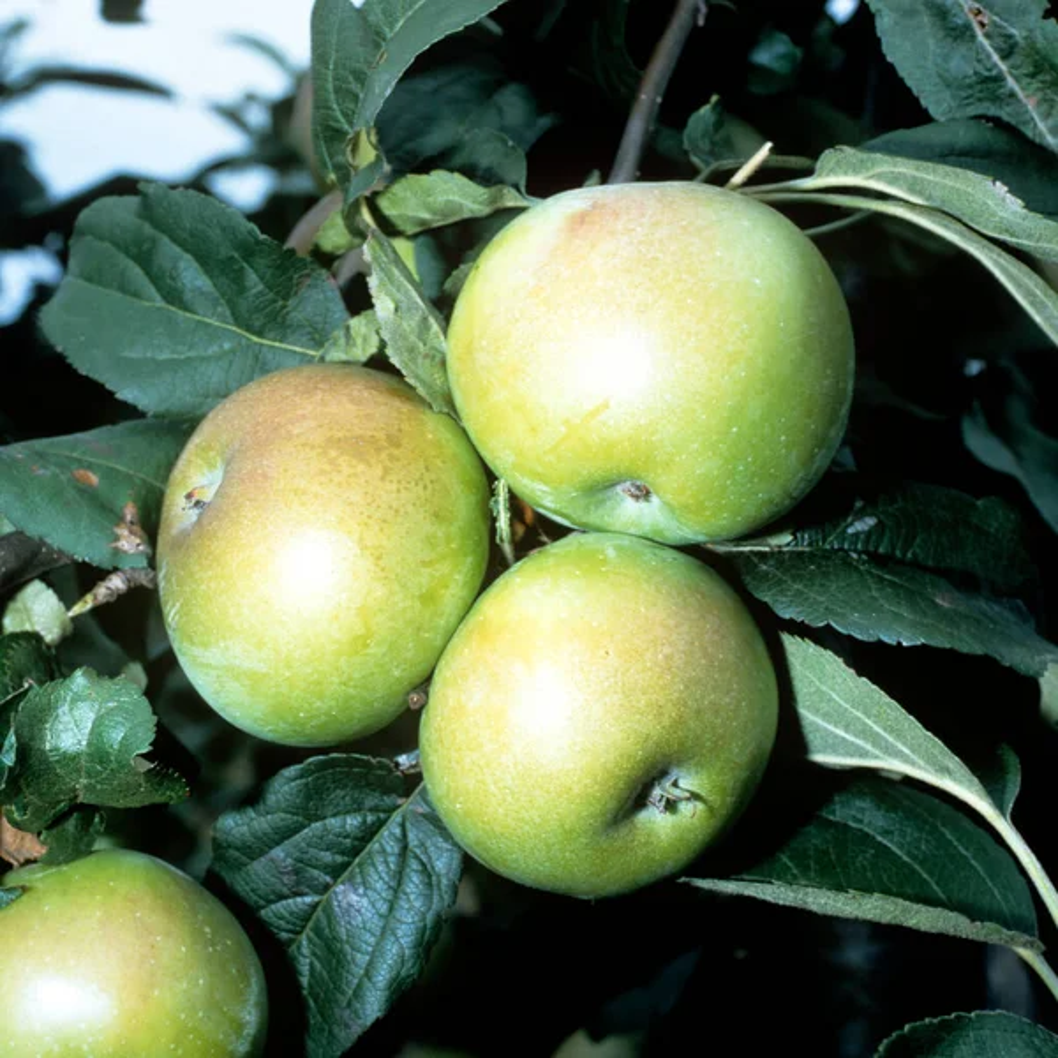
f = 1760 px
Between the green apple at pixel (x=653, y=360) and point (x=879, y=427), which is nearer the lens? The green apple at pixel (x=653, y=360).
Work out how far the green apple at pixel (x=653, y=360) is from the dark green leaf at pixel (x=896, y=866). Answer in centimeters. approx 13.2 centimeters
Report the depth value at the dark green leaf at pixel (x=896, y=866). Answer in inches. 14.7 inches from the camera.
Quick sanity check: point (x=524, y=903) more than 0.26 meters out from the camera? Yes
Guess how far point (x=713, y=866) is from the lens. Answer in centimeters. Roughly 36.2 centimeters from the viewpoint.
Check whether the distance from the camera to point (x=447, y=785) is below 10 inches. No
